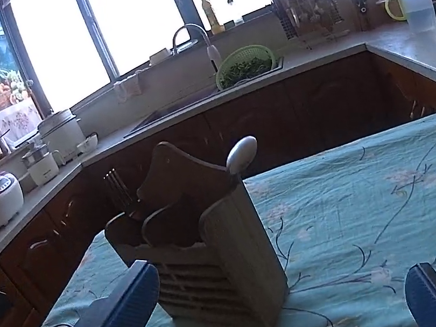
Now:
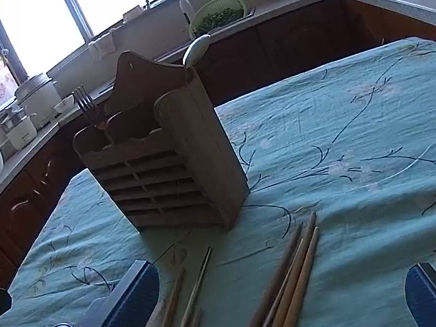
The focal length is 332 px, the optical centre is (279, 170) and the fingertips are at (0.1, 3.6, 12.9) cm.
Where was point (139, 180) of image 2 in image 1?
[177, 281]
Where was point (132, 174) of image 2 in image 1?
[169, 274]
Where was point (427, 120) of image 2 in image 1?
out of view
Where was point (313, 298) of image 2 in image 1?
out of view
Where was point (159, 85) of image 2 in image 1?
[198, 183]
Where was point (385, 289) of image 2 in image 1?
out of view
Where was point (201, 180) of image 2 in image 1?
[243, 291]
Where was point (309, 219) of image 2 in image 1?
out of view
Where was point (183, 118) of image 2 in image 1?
[226, 229]
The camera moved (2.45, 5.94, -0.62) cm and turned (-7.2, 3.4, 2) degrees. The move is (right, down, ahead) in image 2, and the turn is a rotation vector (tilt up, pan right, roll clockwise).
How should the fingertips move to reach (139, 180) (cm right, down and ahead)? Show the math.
Match in image 1: (177, 281)
Lens distortion: too large to triangulate
Depth ≈ 29.1 cm
Right of the camera ≈ -13.1 cm
Down from the camera ≈ 0.9 cm
Offset = (right, down, depth) - fingertips = (-13.1, 0.9, 29.1) - (0.1, 3.6, 12.9) = (-13.2, -2.7, 16.2) cm
If I closed now, would that point be between the fingertips? no
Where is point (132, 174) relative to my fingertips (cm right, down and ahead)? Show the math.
Match in image 1: (169, 274)
Lens distortion: too large to triangulate
Depth ≈ 29.1 cm
Right of the camera ≈ -13.9 cm
Down from the camera ≈ 0.3 cm
Offset = (right, down, depth) - fingertips = (-13.9, 0.3, 29.1) - (0.1, 3.6, 12.9) = (-14.0, -3.3, 16.2) cm
If I closed now, would that point be between the fingertips? no
